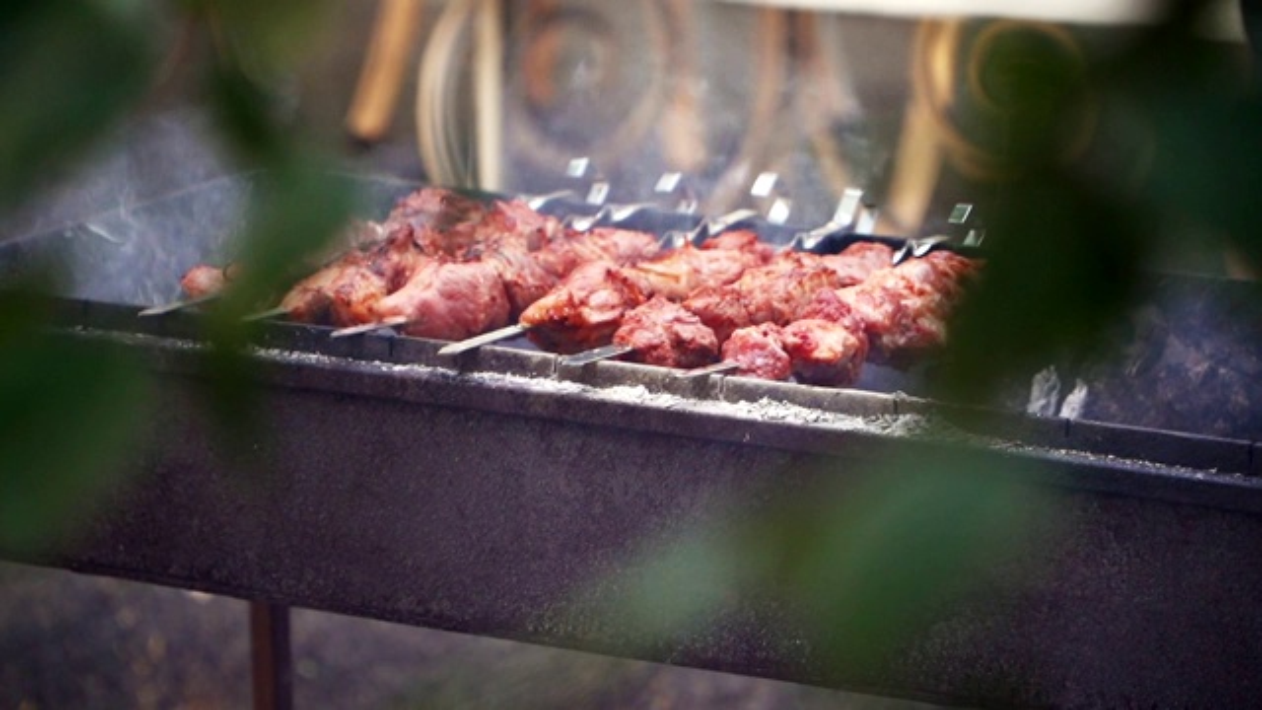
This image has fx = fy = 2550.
Query: Please tell me the depth of the out-of-focus leaf in foreground at x=842, y=553 as seen from the camera.
A: 4.9 inches B: 8.7 inches C: 28.3 inches D: 15.7 inches
Result: D
